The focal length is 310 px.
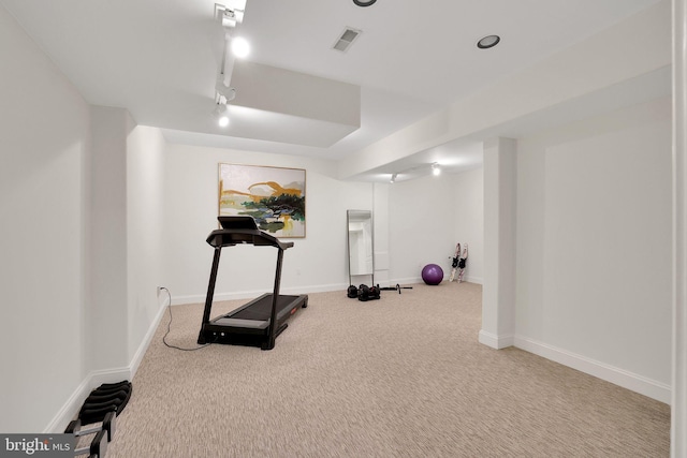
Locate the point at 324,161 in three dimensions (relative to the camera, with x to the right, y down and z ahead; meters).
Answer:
(-0.34, -1.23, 5.70)

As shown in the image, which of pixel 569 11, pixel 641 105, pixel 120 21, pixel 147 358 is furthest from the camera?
pixel 147 358

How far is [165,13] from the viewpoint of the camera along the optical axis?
1262 mm

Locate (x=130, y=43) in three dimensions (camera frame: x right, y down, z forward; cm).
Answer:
(-101, -88, 149)

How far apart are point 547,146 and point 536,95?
0.62 meters

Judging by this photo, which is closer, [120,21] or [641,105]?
[120,21]

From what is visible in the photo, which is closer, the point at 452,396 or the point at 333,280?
the point at 452,396

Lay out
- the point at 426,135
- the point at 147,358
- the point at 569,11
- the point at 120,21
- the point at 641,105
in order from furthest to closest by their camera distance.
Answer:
1. the point at 426,135
2. the point at 147,358
3. the point at 641,105
4. the point at 569,11
5. the point at 120,21

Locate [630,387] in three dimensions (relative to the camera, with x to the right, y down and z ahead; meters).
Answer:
(2.07, 1.15, 2.26)

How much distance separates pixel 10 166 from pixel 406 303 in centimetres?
447

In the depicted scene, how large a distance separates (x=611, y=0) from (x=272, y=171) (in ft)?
14.4

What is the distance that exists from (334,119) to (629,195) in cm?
239

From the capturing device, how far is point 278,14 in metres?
1.96

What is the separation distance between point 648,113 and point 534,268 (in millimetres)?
1466

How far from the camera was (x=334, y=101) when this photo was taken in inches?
111

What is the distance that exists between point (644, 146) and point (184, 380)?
12.5 feet

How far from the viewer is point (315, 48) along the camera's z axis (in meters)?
2.33

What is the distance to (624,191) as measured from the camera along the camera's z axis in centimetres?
236

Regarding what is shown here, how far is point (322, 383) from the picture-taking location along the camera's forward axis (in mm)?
2352

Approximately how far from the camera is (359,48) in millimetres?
2314

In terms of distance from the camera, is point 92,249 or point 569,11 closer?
point 569,11

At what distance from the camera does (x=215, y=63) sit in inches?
67.7

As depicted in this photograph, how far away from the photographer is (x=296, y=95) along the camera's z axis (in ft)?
8.81
